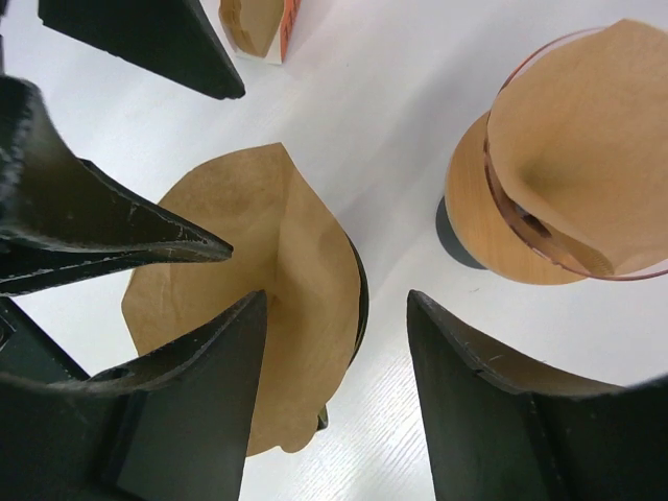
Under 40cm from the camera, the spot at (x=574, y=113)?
yes

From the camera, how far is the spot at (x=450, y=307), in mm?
386mm

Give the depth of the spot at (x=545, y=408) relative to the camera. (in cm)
5.0cm

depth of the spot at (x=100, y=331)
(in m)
0.413m

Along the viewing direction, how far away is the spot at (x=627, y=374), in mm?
368mm

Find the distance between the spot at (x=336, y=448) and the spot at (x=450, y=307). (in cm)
17.1cm

